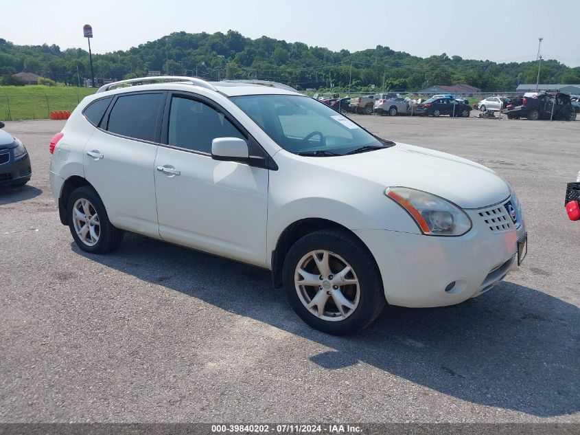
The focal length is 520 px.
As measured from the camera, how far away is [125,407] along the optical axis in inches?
114

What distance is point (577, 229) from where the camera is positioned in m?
6.57

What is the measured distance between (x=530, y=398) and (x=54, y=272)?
4.22 m

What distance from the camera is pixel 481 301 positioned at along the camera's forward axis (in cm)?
439

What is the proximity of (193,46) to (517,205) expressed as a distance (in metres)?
53.2

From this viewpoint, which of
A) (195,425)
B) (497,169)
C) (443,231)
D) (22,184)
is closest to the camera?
(195,425)

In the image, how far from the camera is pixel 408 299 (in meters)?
3.37

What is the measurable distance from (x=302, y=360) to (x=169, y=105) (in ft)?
8.62

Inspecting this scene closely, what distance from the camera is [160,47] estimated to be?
5181 centimetres

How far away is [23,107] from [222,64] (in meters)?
18.1

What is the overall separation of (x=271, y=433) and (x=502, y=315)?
230cm

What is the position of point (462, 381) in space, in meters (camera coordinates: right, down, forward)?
(1.06, 1.01, 3.17)

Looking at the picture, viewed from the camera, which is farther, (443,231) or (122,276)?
(122,276)

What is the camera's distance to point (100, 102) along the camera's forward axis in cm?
543

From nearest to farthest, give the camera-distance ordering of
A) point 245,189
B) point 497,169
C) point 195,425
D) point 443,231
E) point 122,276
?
point 195,425, point 443,231, point 245,189, point 122,276, point 497,169

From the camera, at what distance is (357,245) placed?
346 cm

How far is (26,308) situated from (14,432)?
1.72 metres

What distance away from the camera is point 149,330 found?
3830mm

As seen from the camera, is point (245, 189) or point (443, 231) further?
point (245, 189)

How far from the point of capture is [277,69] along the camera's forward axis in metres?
78.4

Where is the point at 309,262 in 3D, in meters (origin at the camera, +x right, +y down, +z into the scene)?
(0.14, 0.33, 3.77)

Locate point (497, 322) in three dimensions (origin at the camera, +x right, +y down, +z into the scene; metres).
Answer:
(1.60, 0.81, 3.99)

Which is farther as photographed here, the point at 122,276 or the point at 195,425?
the point at 122,276
